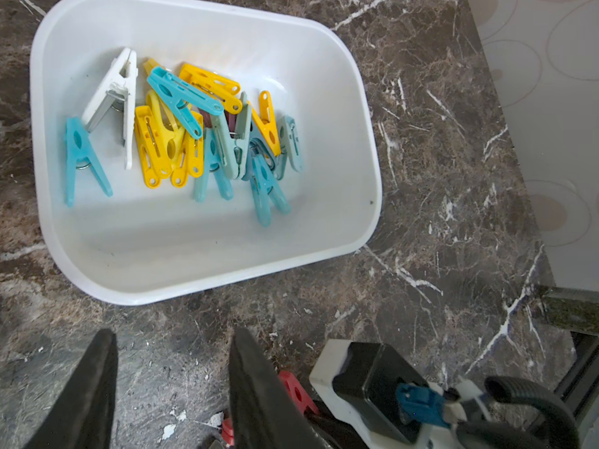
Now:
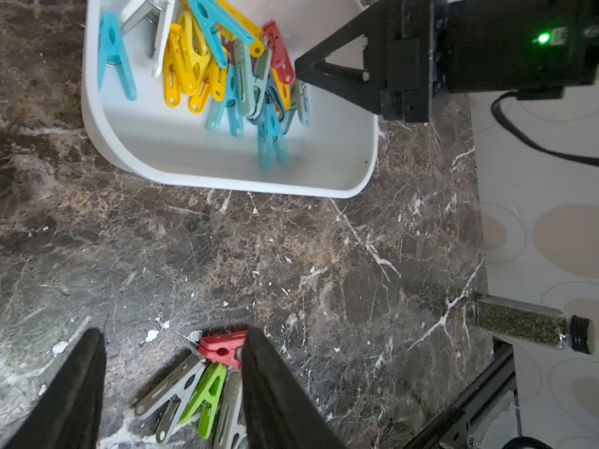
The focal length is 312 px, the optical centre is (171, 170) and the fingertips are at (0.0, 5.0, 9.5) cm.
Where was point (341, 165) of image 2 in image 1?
[345, 206]
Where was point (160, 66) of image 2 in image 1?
[130, 157]
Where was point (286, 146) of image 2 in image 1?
[283, 194]
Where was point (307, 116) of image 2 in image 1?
[299, 161]
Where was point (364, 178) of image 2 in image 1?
[372, 219]
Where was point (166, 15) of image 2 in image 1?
[128, 105]
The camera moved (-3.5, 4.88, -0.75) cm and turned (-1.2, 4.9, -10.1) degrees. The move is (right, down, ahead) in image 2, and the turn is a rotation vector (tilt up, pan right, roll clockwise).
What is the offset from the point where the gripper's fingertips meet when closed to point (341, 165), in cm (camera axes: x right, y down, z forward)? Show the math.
In image 1: (345, 206)
Lens distortion: small
Without the rotation = (345, 206) rotated by (1.2, -4.9, 10.1) degrees = (303, 224)
Shift in y = 224 − 165 = 59 px
Pixels from centre = 224 − 170 = 54 px
Depth = (focal length × move down − pixels from centre × move ahead) / shift = (312 × 4.88 − 54 × (-0.75)) / 59 = (1522.56 − (-40.5)) / 59 = 1563.06 / 59 = 26.5 cm
Right of the camera = (x − centre x) × depth / focal length = (341 − 171) × 26.5 / 312 = 14.4 cm
Down from the camera = (y − centre y) × depth / focal length = (165 − 170) × 26.5 / 312 = -0.4 cm
From the fingertips = (right, down, depth) − fingertips = (14.4, -0.4, 26.5) − (0.0, 5.0, 9.5) = (14.4, -5.4, 17.0) cm
Between the fingers? no
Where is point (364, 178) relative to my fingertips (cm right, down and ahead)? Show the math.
In image 1: (372, 219)
Lens distortion: small
Without the rotation = (372, 219) rotated by (1.2, -4.9, 10.1) degrees = (325, 241)
Shift in y = 241 − 178 = 63 px
Pixels from centre = 241 − 170 = 71 px
Depth = (focal length × move down − pixels from centre × move ahead) / shift = (312 × 4.88 − 71 × (-0.75)) / 63 = (1522.56 − (-53.25)) / 63 = 1575.81 / 63 = 25.0 cm
Right of the camera = (x − centre x) × depth / focal length = (364 − 171) × 25.0 / 312 = 15.5 cm
Down from the camera = (y − centre y) × depth / focal length = (178 − 170) × 25.0 / 312 = 0.6 cm
From the fingertips = (right, down, depth) − fingertips = (15.5, 0.6, 25.0) − (0.0, 5.0, 9.5) = (15.5, -4.4, 15.5) cm
Between the fingers? no
